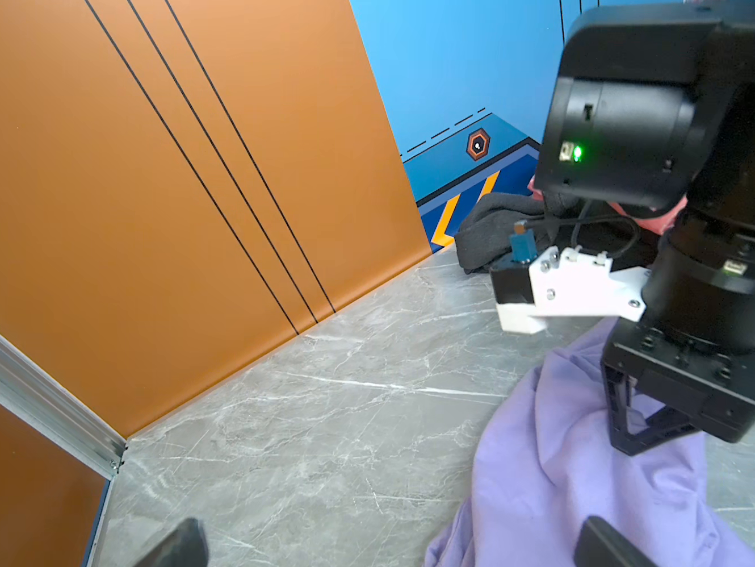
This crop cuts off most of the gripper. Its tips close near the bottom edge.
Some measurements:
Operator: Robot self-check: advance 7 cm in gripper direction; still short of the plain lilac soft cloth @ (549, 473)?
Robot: Yep.
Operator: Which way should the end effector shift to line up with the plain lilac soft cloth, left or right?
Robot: right
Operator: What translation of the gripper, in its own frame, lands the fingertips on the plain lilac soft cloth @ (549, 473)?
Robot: Right: 11.6 cm; down: 13.3 cm; forward: 14.2 cm.
